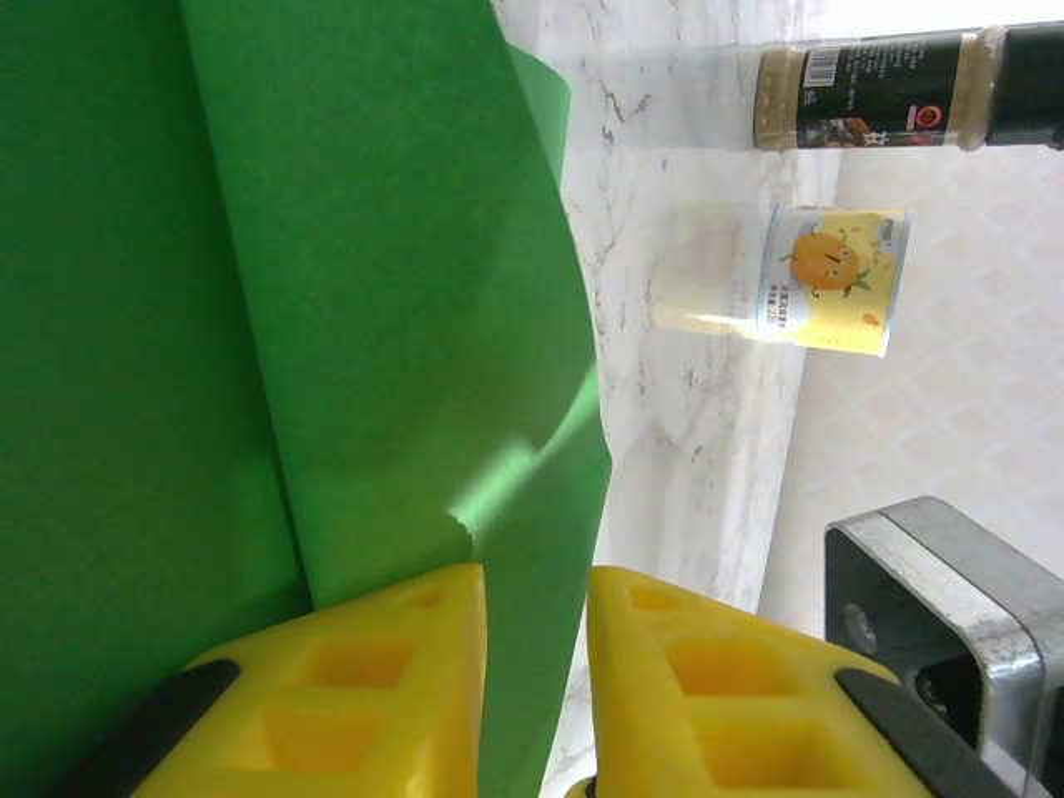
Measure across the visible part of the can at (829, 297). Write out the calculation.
Physical size ≈ 6.9 cm
Endpoints: (823, 348), (840, 210)
Apparent size = √((840 − 823)² + (348 − 210)²) = 139 px
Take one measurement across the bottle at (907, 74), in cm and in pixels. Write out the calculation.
Physical size ≈ 3.8 cm
Endpoints: (907, 35), (909, 144)
Apparent size = √((909 − 907)² + (144 − 35)²) = 109 px
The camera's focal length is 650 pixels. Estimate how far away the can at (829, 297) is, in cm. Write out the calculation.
Distance from the camera = focal length × physical size / apparent size = 650 × 6.9 / 139 = 32.3 cm
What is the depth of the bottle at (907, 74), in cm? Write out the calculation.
Distance from the camera = focal length × physical size / apparent size = 650 × 3.8 / 109 = 22.7 cm
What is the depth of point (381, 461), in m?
0.078
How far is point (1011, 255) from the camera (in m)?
0.590
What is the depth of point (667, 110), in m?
0.163
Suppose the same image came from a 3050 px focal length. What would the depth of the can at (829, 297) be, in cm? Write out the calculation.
Distance from the camera = focal length × physical size / apparent size = 3050 × 6.9 / 139 = 151.4 cm
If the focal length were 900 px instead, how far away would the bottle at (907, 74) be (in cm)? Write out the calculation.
Distance from the camera = focal length × physical size / apparent size = 900 × 3.8 / 109 = 31.4 cm
